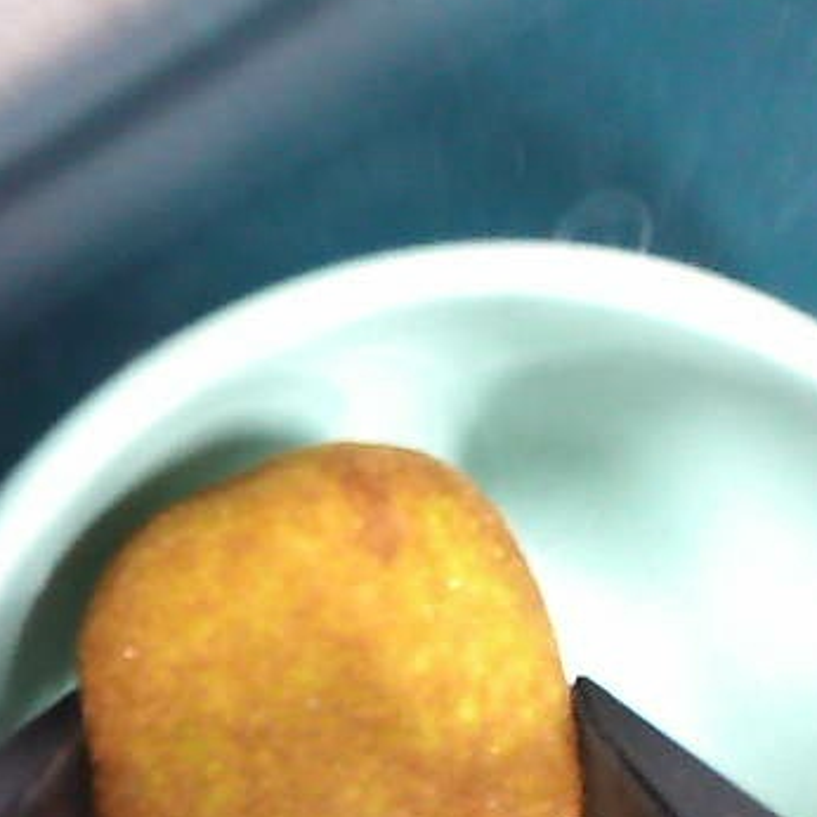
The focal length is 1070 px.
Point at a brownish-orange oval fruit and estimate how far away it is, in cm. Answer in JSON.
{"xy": [334, 735], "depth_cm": 9.9}
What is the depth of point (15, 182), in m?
0.157
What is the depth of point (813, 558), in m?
0.128
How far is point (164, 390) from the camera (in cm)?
10.6
